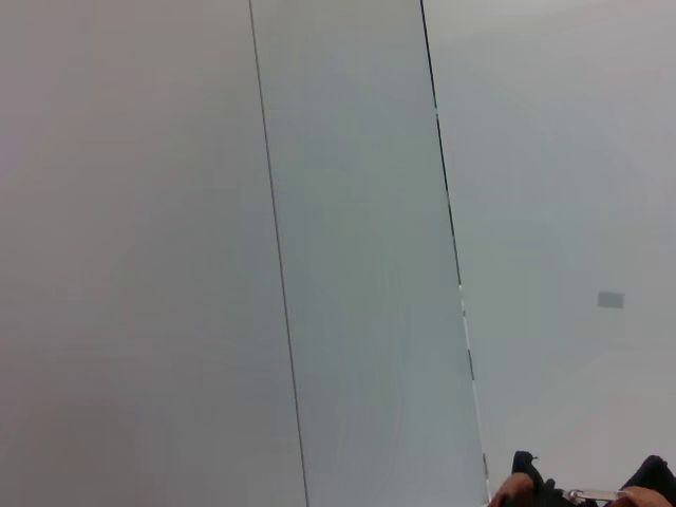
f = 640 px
Query: Please compare the spot at 436,225 and the spot at 294,446 and say which is nearer to the camera.
Result: spot at 294,446
Query: I'm trying to tell which is farther from the camera, the spot at 221,325 or the spot at 472,361.
Result: spot at 472,361
Query: Could you estimate how far the spot at 653,390 is from the camera? In millimeters, please. Just the number.
Result: 818
Query: Measure how much further back the spot at 436,146 is relative to the spot at 259,88. In millimeters, please. Just the number.
Result: 318
Query: How much is the distance from the spot at 221,325 to the spot at 294,446? In millimeters, please. Just the number.
Result: 139
